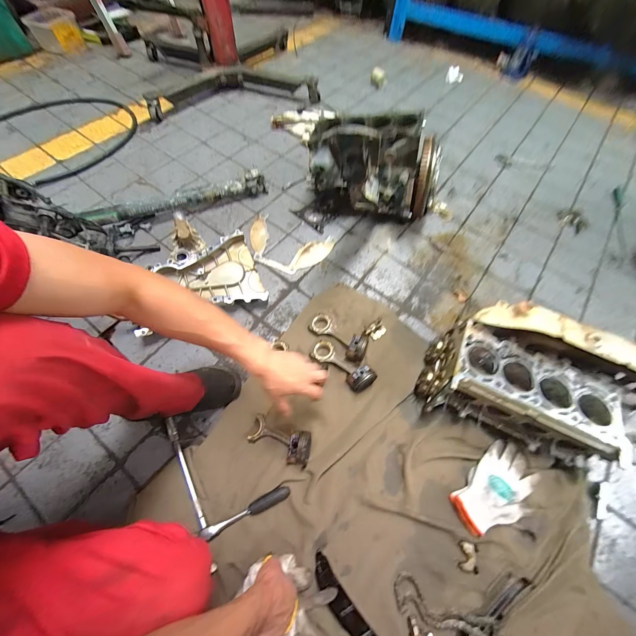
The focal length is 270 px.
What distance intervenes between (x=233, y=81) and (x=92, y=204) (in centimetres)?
81.3

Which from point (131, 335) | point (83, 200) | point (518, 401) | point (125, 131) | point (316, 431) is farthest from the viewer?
point (125, 131)

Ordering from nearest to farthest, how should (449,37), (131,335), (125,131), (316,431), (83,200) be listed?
(316,431) < (131,335) < (83,200) < (125,131) < (449,37)

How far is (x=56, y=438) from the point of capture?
0.591m

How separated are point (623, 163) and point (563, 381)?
3.696 feet

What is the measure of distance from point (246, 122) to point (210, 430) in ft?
3.859

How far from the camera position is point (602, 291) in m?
0.822

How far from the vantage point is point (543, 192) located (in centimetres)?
100.5

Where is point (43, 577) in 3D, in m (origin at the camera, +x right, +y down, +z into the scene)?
(-0.322, 0.304, 0.314)

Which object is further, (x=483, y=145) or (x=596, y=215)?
(x=483, y=145)

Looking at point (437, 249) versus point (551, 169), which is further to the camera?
point (551, 169)

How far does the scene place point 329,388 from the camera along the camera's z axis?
2.276ft

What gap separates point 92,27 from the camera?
3.958 ft

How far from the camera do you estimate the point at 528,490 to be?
1.905 ft

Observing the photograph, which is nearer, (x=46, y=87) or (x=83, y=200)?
(x=83, y=200)

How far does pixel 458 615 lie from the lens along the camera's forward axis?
1.659ft

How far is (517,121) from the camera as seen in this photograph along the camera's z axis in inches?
45.41

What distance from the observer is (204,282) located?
29.86 inches

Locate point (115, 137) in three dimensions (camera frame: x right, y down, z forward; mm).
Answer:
(-759, -676, 1007)

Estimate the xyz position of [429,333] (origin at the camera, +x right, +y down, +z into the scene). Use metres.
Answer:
(0.329, 0.045, 0.790)

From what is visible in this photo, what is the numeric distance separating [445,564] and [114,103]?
1.819 m

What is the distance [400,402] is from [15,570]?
67.5 cm

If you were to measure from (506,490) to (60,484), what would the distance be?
934mm
